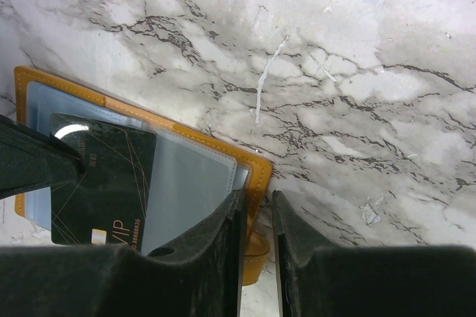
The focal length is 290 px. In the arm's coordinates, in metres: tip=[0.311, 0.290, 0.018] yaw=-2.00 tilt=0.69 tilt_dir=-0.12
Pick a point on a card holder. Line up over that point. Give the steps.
Card holder: pixel (246, 172)
Spot straight below the gripper: (259, 195)
Error right in the image ≈ -0.007 m
Error up in the image ≈ 0.012 m
Image right, in the arm's axes = (cos(yaw), sin(yaw)) = (cos(-2.00), sin(-2.00)) = (-0.416, -0.909)
Image up, in the arm's axes = (-sin(yaw), cos(yaw)) = (0.909, -0.416)
Move = error right × image right + error up × image up = -0.007 × (-0.416, -0.909) + 0.012 × (0.909, -0.416) = (0.014, 0.001) m
New position = tip + move = (0.311, 0.290) + (0.014, 0.001) = (0.325, 0.291) m
Distance to move = √(0.014² + 0.001²) = 0.014 m
Lined up before the move (within 0.02 m)? 0.014 < 0.02, so yes
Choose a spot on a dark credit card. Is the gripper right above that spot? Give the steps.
Dark credit card: pixel (98, 203)
Spot straight below the gripper: (259, 195)
Error right in the image ≈ -0.093 m
Error up in the image ≈ -0.008 m
Image right, in the arm's axes = (cos(yaw), sin(yaw)) = (cos(-2.00), sin(-2.00)) = (-0.416, -0.909)
Image up, in the arm's axes = (-sin(yaw), cos(yaw)) = (0.909, -0.416)
Move = error right × image right + error up × image up = -0.093 × (-0.416, -0.909) + (-0.008) × (0.909, -0.416) = (0.031, 0.088) m
New position = tip + move = (0.311, 0.290) + (0.031, 0.088) = (0.342, 0.378) m
Distance to move = √(0.031² + 0.088²) = 0.093 m
Lined up (within 0.02 m)? 0.093 ≥ 0.02, so no
